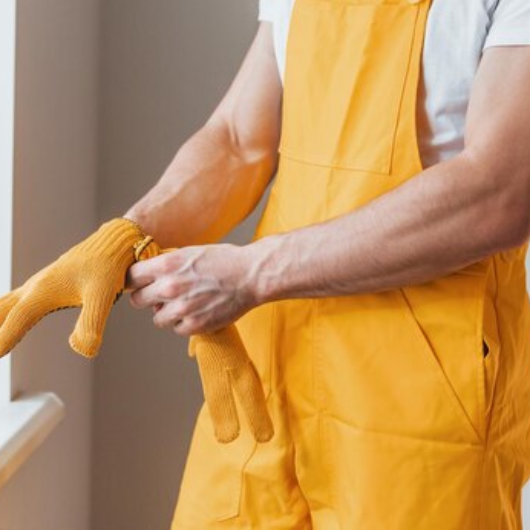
Operator: Could you estimate how far the overall chest pocket is from the camera? Measure in cm. Digits only.
Robot: 174
Operator: closer one? pixel (9,376) / the yellow work glove @ (62,291)
Robot: yellow work glove @ (62,291)
Operator: How far does pixel (316,397) lie from the point of view of this shot? Measure in cm. Digits only.
Robot: 174
Operator: Can you tell how far pixel (504,153) is from the camera? Measure in cm. Digits only.
Robot: 160
Operator: Looking at this photo, what's the depth of pixel (323,274)? Measure in cm. Digits only.
Robot: 167
